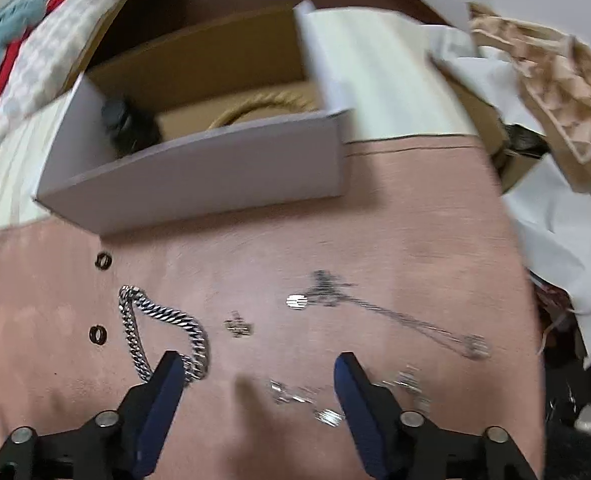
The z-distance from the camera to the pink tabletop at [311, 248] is 7 in.
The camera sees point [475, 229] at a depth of 7 in.
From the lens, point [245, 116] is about 9 in away.
